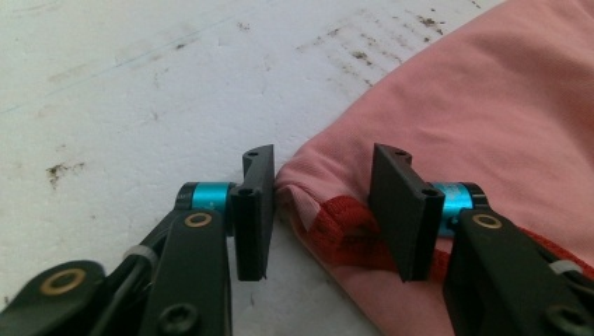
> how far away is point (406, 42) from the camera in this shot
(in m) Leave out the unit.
0.150
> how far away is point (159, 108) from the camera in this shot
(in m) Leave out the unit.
0.128
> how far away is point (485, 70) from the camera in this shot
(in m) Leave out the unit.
0.114
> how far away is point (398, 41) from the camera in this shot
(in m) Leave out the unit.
0.150
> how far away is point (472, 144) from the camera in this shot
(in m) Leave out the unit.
0.102
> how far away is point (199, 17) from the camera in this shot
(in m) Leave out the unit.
0.155
